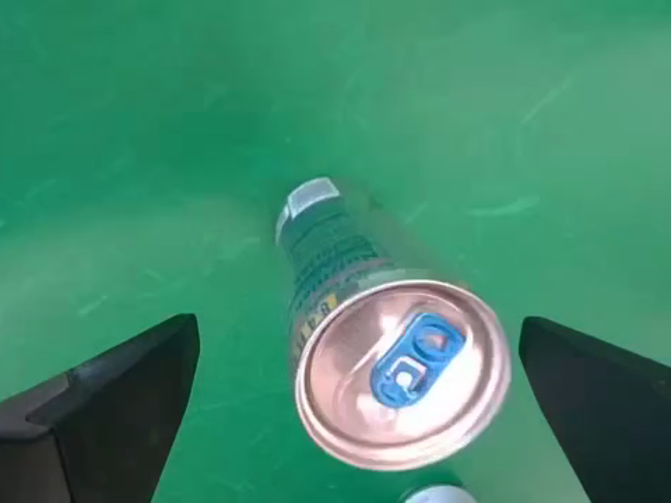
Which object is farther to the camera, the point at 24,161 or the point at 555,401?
the point at 24,161

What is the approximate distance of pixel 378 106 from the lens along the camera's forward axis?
0.711 ft

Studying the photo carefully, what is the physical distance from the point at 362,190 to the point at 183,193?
0.087m

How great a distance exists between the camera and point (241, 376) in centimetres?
25.2

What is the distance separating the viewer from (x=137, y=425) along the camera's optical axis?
7.6 cm

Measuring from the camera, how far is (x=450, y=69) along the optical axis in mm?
217

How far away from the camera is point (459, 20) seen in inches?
8.27

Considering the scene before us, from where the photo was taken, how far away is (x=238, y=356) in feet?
0.811

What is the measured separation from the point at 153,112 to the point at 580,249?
9.30 inches

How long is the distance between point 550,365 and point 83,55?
21.1 centimetres

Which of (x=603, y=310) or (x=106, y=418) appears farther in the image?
(x=603, y=310)

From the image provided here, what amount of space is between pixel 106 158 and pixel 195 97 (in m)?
0.050

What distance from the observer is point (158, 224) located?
21.8 cm

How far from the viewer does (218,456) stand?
10.50 inches

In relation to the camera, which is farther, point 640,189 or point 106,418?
point 640,189

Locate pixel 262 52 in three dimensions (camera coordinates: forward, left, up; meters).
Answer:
(0.201, 0.033, 0.089)

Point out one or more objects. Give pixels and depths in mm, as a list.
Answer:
- silver can (393, 366): 109 mm

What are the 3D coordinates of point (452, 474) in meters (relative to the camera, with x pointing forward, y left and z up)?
(0.299, -0.077, -0.148)
